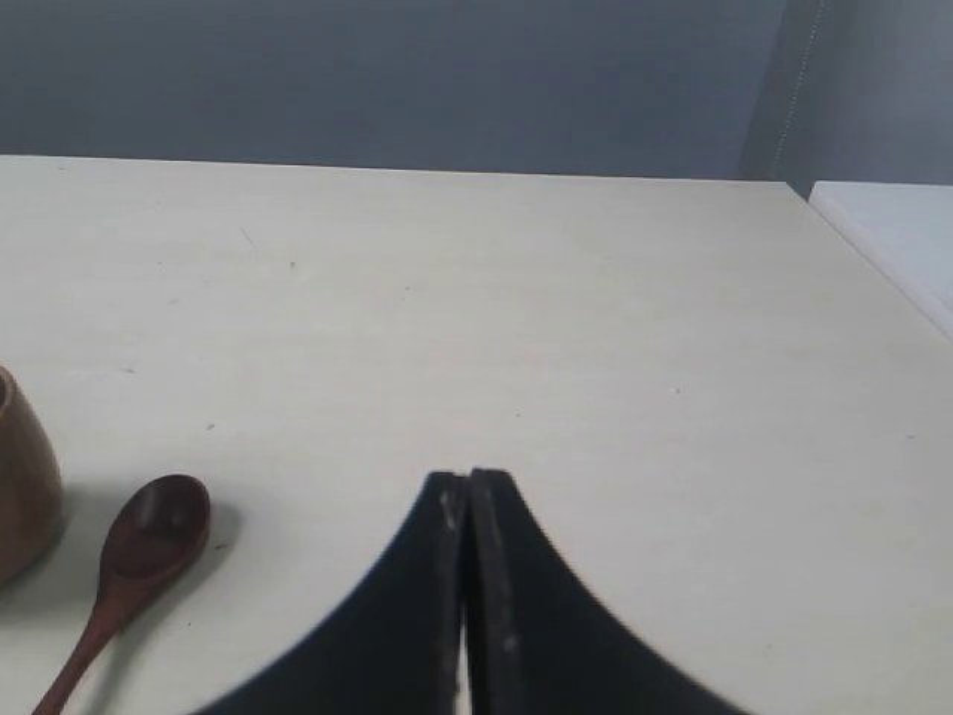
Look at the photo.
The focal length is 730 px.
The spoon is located 23.6 cm from the end effector's fingertips.
